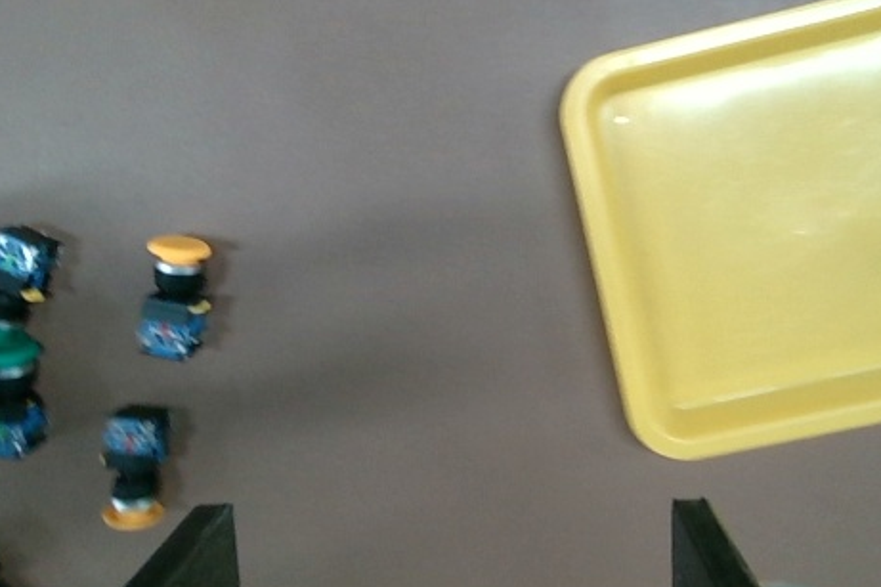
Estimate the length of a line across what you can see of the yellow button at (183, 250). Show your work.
Physical span ≈ 3.9 cm
Edges: (148, 250), (211, 250)
Span in the image = 211 − 148 = 63 px
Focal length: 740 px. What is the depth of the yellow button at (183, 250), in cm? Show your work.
Depth = focal length × physical span ÷ span in the image = 740 × 3.9 ÷ 63 = 45.8 cm
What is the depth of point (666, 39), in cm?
46.8
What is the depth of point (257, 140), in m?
0.49
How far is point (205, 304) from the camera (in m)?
0.50
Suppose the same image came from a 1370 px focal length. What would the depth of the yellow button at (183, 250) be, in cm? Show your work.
Depth = focal length × physical span ÷ span in the image = 1370 × 3.9 ÷ 63 = 84.8 cm
